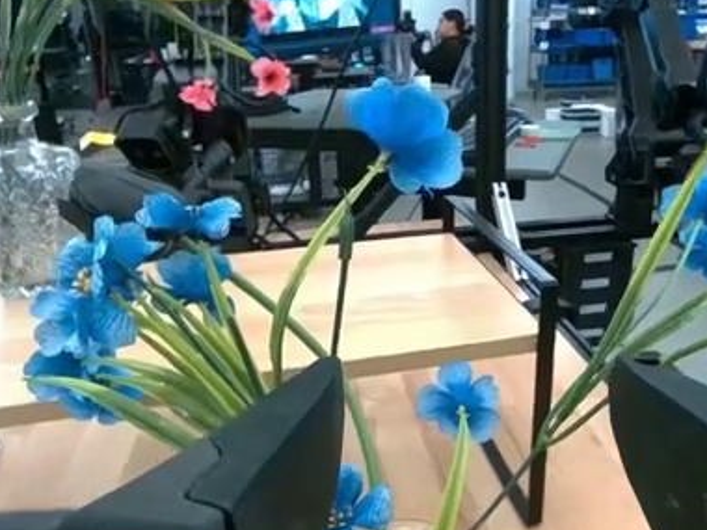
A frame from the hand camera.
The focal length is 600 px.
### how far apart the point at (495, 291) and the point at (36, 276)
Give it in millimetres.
317mm

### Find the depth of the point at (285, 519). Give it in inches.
3.0in

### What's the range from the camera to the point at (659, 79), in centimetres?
77.1cm

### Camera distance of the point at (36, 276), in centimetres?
43.9cm

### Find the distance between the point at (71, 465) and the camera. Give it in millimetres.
501mm

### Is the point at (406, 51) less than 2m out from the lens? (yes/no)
yes

